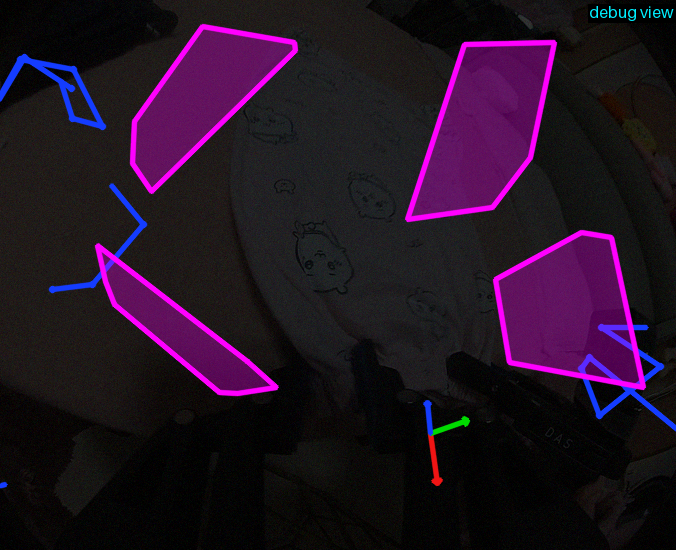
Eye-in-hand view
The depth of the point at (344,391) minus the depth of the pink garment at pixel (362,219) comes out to -4.8 cm.
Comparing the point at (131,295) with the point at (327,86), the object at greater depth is the point at (327,86).
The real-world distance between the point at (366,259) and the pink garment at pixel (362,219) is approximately 2.8 cm.
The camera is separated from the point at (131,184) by 10.7 cm.
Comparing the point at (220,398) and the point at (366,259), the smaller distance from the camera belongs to the point at (220,398).
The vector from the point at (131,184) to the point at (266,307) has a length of 10.8 cm.
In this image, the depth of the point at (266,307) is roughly 13.1 cm.
